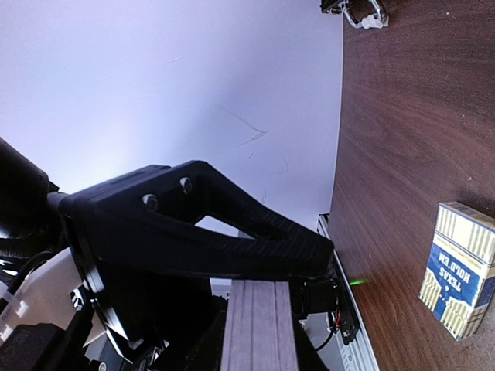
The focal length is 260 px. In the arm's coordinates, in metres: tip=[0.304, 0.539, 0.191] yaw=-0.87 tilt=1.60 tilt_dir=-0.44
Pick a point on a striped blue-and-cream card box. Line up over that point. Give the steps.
Striped blue-and-cream card box: pixel (458, 286)
Spot straight below the gripper: (255, 323)
Error right in the image ~ 0.020 m
Error up in the image ~ 0.054 m
Image right, in the arm's axes = (cos(yaw), sin(yaw)) = (cos(-0.87), sin(-0.87)) = (0.645, -0.764)
Image up, in the arm's axes = (-sin(yaw), cos(yaw)) = (0.764, 0.645)
Move = error right * image right + error up * image up = 0.020 * (0.645, -0.764) + 0.054 * (0.764, 0.645) = (0.054, 0.020) m
Goal = tip + move = (0.304, 0.539) + (0.054, 0.020) = (0.358, 0.559) m
Length of the move = sqrt(0.054**2 + 0.020**2) = 0.058 m
Lined up to begin with (within 0.02 m)? 0.058 >= 0.02, so no
